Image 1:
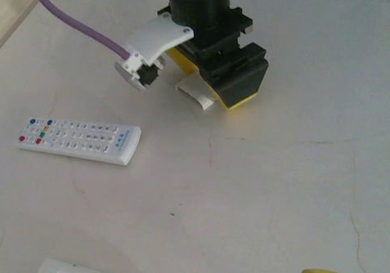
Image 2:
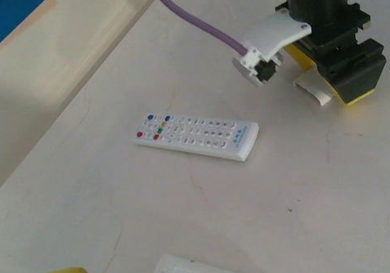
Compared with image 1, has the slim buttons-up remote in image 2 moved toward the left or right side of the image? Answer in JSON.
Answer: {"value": "right"}
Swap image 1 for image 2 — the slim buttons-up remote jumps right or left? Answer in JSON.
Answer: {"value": "right"}
